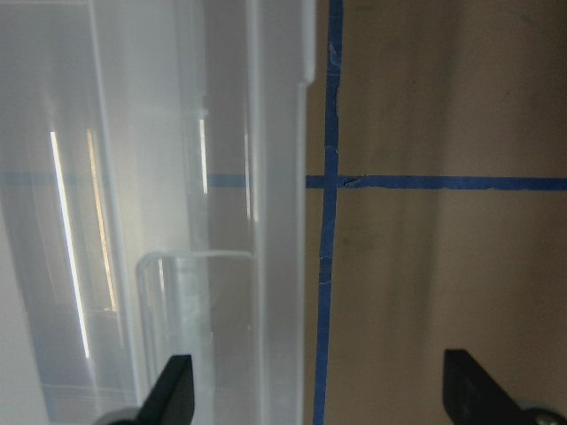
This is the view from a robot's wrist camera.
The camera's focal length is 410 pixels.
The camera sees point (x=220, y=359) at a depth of 357 millimeters.
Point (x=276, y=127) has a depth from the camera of 301 millimeters.
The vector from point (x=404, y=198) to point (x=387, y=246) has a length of 41 millimeters.
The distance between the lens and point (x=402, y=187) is 313 millimeters.
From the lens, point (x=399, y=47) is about 285 millimeters away.
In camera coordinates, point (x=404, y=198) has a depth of 316 millimeters.
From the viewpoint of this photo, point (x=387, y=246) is 327 millimeters away.
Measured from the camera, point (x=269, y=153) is 306 millimeters away.
